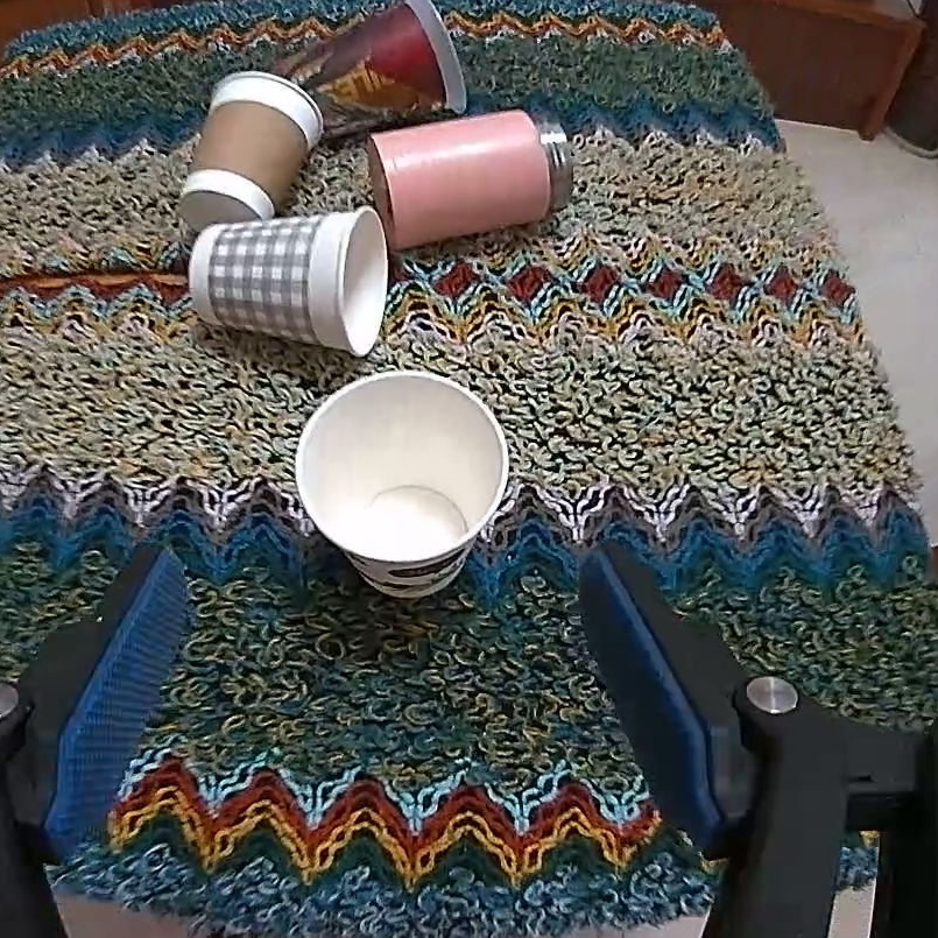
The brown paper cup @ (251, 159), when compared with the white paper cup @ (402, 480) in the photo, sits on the left.
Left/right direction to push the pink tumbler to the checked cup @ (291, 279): left.
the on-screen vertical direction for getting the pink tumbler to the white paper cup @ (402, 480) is down
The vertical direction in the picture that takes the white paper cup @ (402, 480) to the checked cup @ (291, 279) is up.
